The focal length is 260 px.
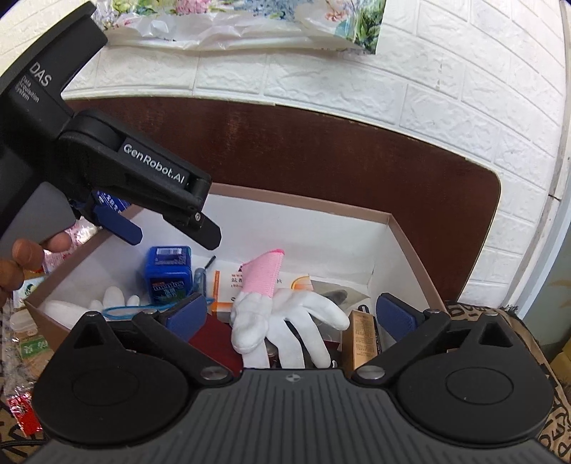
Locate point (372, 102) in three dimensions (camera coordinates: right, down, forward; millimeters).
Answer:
(113, -183, 339)

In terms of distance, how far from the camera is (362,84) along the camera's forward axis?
1.078 ft

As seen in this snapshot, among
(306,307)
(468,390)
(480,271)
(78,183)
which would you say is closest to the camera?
(468,390)

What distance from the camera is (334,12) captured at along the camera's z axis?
0.776 feet

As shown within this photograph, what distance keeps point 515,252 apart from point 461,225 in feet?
0.771

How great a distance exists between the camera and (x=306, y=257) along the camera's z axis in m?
0.379

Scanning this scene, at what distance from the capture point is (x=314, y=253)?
1.230ft

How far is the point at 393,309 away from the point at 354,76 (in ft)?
1.093

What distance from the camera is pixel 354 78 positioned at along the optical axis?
12.84 inches

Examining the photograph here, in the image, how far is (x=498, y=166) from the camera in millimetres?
362

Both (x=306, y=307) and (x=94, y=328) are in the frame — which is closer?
(x=94, y=328)

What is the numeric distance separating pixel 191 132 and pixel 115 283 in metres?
0.219

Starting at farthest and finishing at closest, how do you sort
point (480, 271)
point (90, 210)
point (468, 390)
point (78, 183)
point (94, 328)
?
point (480, 271), point (90, 210), point (78, 183), point (94, 328), point (468, 390)

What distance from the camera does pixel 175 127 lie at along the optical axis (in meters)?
0.327

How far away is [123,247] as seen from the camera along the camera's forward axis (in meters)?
0.242

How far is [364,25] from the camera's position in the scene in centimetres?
25.1

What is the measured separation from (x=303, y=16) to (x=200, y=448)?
1.225ft

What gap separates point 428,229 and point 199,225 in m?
0.327

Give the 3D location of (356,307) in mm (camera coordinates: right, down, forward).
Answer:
(69, 83, 280)

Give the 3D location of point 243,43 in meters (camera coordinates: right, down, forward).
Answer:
(-0.067, -0.253, 0.291)

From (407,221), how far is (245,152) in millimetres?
244

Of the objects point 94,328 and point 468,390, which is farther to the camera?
point 94,328

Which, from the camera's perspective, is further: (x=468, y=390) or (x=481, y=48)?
(x=481, y=48)
